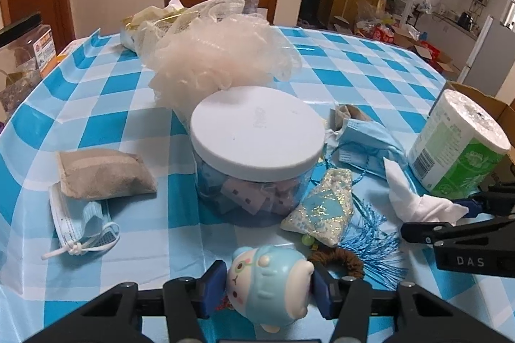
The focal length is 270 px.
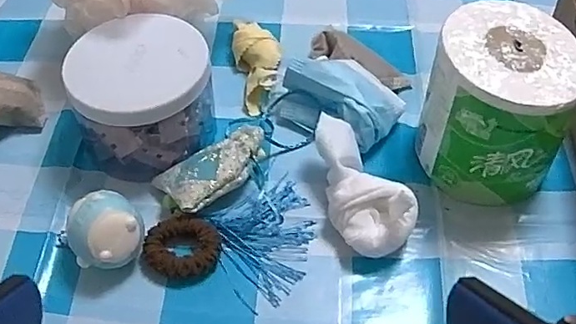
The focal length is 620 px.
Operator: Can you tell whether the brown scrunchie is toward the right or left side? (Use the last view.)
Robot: left
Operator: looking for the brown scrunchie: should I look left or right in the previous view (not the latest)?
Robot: right
